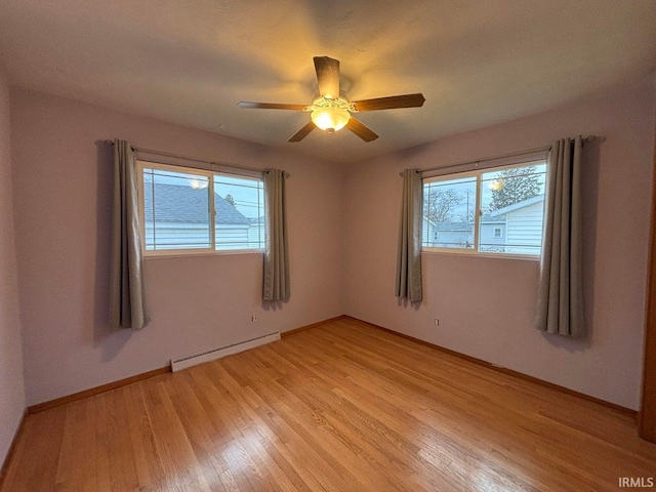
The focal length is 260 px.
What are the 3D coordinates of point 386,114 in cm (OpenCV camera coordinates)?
(55, -123, 246)

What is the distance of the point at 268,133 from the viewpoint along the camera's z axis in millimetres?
2949

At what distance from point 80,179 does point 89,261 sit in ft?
2.29

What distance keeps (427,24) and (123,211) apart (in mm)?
2629

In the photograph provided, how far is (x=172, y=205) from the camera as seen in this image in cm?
275

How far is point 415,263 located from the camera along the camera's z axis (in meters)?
3.35

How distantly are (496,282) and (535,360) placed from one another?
784 millimetres

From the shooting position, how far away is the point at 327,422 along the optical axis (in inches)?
77.7

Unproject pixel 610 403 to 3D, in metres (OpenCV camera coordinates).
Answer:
(2.31, 1.29, 2.15)

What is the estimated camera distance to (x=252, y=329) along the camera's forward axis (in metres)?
3.35

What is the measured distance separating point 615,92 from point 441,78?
1452mm

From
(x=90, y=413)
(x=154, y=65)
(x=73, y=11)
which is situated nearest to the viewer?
(x=73, y=11)

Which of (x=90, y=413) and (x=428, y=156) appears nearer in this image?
(x=90, y=413)

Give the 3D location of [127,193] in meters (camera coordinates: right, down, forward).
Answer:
(-1.75, -0.46, 2.29)

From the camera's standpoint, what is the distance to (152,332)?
2607 mm

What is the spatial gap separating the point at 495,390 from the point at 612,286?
128cm

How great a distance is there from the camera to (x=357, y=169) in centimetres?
414

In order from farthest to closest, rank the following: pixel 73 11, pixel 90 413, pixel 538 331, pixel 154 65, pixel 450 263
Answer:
pixel 450 263 > pixel 538 331 > pixel 90 413 > pixel 154 65 > pixel 73 11

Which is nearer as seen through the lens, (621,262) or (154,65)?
(154,65)

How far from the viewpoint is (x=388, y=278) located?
12.4ft

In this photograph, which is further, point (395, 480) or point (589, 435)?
point (589, 435)

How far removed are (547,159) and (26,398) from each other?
4.75 m

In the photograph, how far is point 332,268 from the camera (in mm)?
4285
